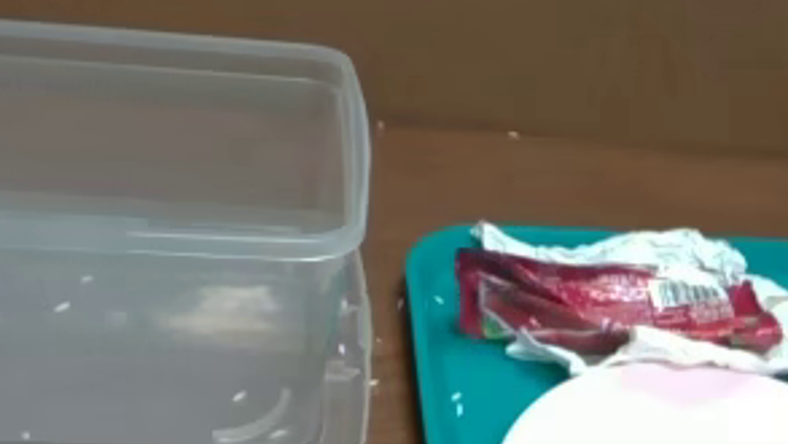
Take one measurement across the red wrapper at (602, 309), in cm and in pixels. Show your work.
Actual size ≈ 13.4 cm
Edges: (462, 294), (780, 329)
Size in the image = √((780 - 462)² + (329 - 294)²) = 320 px
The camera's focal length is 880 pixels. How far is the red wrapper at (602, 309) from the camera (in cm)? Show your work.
Distance = focal length · actual size / size in the image = 880 · 13.4 / 320 = 36.9 cm
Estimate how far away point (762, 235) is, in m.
0.53
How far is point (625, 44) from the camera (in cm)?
59.2
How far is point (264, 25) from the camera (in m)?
0.59
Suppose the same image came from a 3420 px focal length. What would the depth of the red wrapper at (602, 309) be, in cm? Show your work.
Distance = focal length · actual size / size in the image = 3420 · 13.4 / 320 = 143.2 cm
